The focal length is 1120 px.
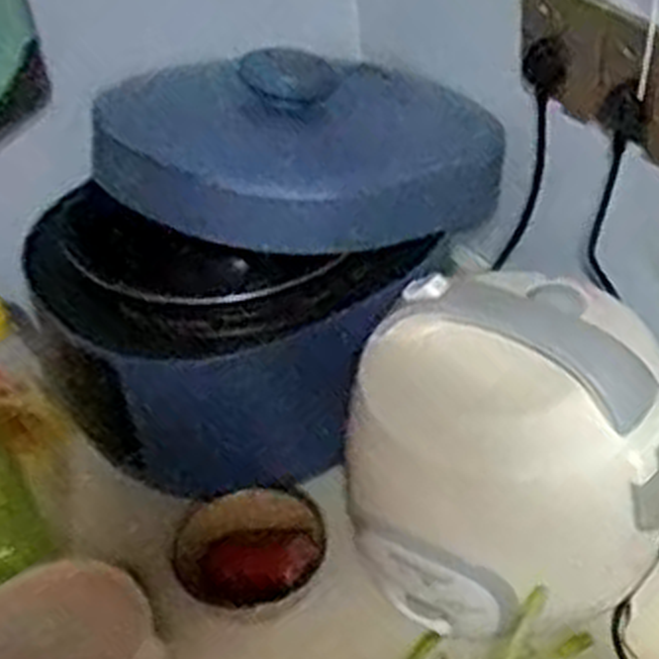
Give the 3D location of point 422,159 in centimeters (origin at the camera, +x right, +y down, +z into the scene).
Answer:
(7.6, -13.3, 91.1)

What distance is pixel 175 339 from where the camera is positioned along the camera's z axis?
0.872 m

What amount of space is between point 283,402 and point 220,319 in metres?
0.088

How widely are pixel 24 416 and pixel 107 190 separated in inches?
8.39

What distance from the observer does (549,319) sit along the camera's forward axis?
30.02 inches

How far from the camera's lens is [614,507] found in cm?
69.2

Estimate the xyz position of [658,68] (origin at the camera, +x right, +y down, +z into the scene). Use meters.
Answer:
(0.218, -0.172, 0.739)

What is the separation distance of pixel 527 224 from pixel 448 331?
225 mm

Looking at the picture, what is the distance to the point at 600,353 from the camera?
2.421ft

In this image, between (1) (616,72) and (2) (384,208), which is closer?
(1) (616,72)

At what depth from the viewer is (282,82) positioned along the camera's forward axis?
35.41 inches

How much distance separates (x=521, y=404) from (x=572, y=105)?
0.889ft

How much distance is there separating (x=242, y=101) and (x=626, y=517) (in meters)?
0.437

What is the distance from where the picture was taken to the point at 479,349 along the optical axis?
0.728 m

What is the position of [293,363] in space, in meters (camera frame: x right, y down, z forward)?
(-0.026, 0.028, 0.887)

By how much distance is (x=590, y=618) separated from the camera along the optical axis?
2.497 feet

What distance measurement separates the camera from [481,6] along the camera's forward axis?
0.957 m

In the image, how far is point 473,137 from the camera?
0.913 metres

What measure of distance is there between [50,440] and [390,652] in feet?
1.204
